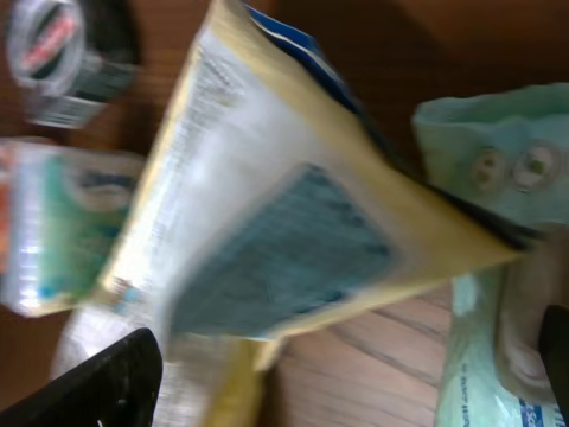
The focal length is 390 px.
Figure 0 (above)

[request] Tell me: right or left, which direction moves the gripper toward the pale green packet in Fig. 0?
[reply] Left.
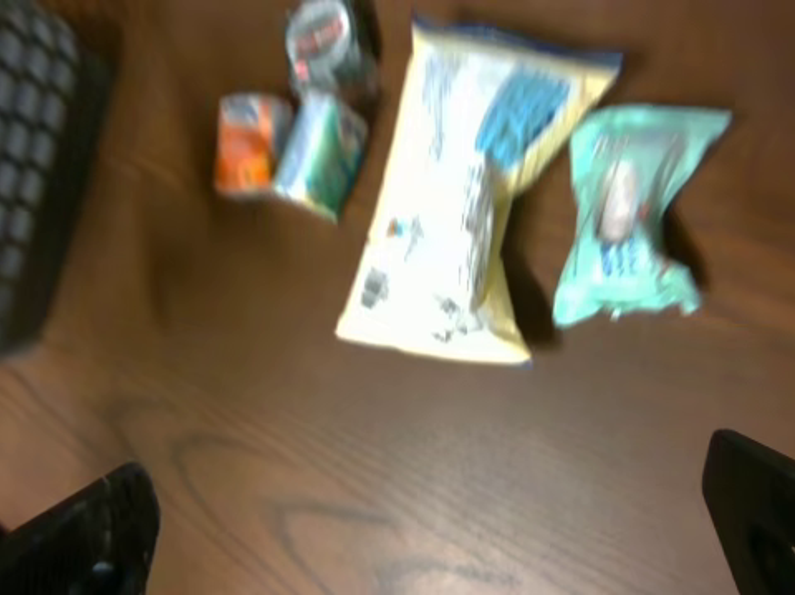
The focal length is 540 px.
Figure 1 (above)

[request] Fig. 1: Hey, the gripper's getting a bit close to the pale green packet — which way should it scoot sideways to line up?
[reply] Right.
